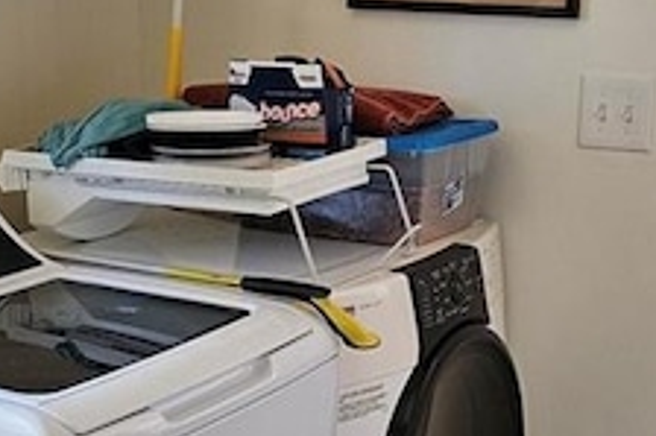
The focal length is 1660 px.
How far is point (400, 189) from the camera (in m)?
2.547
